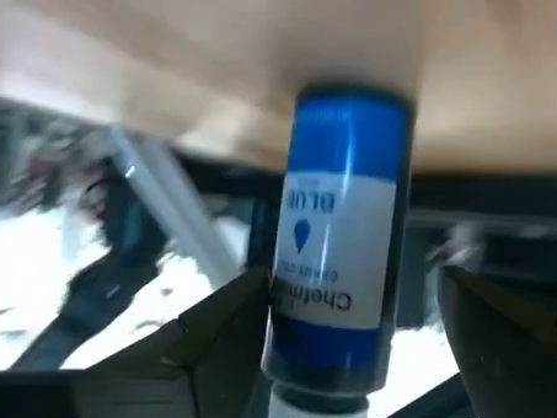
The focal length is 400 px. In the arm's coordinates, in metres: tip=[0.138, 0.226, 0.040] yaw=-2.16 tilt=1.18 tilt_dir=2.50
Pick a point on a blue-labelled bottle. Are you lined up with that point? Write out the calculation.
Blue-labelled bottle: at (344, 198)
Spot straight below the gripper: (387, 103)
Gap right in the picture ≈ -0.009 m
Gap up in the picture ≈ 0.012 m (as if seen from straight overhead; perspective puts the point's pixel below the landing spot)
Picture right, in the arm's axes = (cos(yaw), sin(yaw)) = (cos(-2.16), sin(-2.16)) = (-0.556, -0.831)
Picture up, in the arm's axes = (-sin(yaw), cos(yaw)) = (0.831, -0.556)
Move = gap right * picture right + gap up * picture up = -0.009 * (-0.556, -0.831) + 0.012 * (0.831, -0.556) = (0.015, 0.001) m
New position = tip + move = (0.138, 0.226) + (0.015, 0.001) = (0.153, 0.227) m
Length of the move = sqrt(0.015^2 + 0.001^2) = 0.015 m
Lined up (within 0.02 m)? 0.015 < 0.02, so yes
